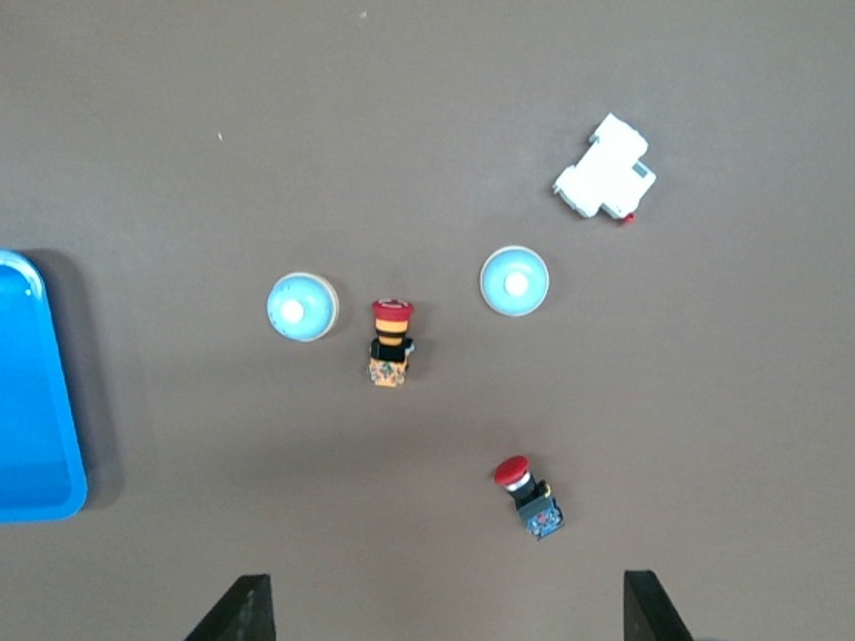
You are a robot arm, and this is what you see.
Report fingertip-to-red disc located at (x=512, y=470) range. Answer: ~414 millimeters
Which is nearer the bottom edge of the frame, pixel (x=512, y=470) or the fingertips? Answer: the fingertips
